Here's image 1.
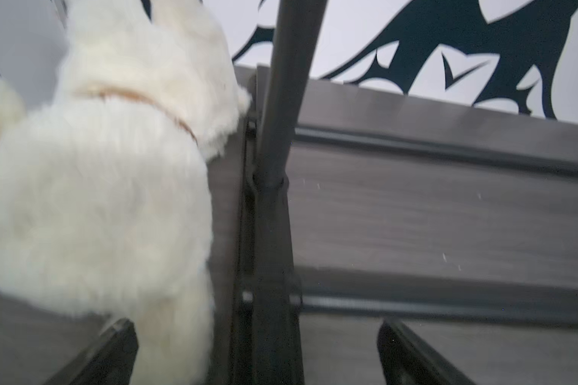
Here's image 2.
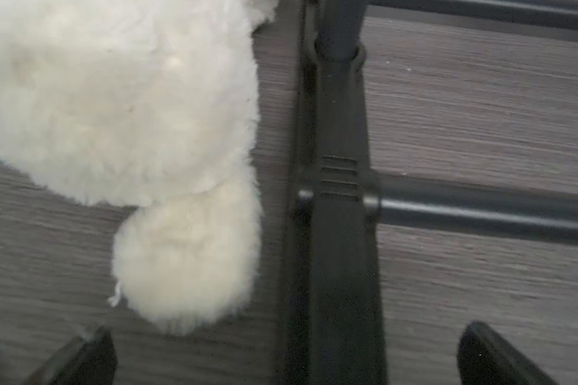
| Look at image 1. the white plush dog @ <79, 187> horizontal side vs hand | Left |
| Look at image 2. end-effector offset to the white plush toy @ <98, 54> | Left by 5.5 centimeters; up by 6.1 centimeters; forward by 4.6 centimeters |
